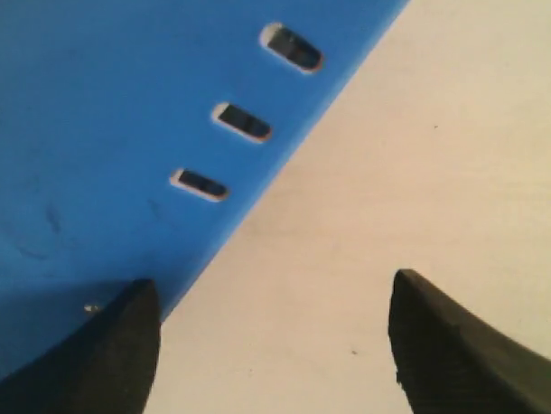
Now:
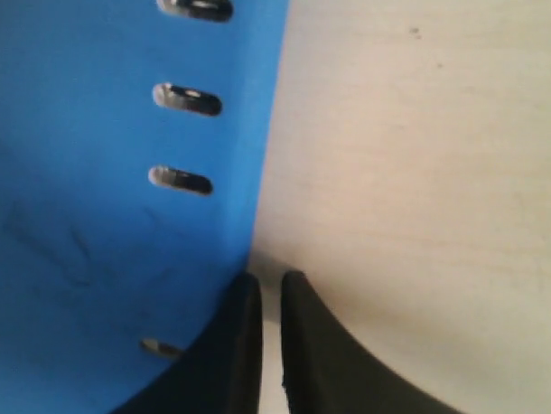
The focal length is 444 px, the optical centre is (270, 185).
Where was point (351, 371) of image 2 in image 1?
on the gripper
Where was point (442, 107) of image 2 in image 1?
out of view
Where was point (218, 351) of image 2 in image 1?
on the gripper
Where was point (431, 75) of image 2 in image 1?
out of view
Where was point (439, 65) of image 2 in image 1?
out of view
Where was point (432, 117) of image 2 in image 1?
out of view
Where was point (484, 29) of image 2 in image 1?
out of view
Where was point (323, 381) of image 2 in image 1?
on the gripper
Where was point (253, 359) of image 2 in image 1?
on the gripper
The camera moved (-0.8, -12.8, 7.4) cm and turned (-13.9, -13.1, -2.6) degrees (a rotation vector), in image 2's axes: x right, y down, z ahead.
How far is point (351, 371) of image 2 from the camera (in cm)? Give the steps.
In image 1: it moves with the camera, so can't triangulate
Estimated depth ≈ 7.2 cm
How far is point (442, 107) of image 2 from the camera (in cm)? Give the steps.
In image 1: out of view, so can't triangulate
Estimated depth ≈ 9.3 cm
